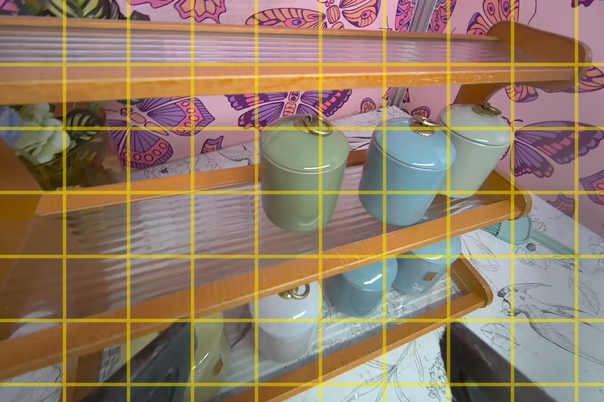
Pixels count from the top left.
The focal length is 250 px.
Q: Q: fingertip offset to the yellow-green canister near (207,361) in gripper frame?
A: 93 mm left, 126 mm down and 66 mm forward, gripper frame.
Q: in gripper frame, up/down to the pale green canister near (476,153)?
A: About 3 mm up.
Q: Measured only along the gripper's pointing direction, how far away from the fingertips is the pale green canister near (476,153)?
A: 184 mm ahead.
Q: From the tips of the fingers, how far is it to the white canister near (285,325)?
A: 166 mm, roughly.
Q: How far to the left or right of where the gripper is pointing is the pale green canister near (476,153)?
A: 159 mm right, more or less.
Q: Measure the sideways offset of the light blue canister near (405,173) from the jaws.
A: Roughly 73 mm right for the light blue canister near (405,173).
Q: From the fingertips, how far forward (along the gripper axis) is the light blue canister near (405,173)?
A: 138 mm ahead.
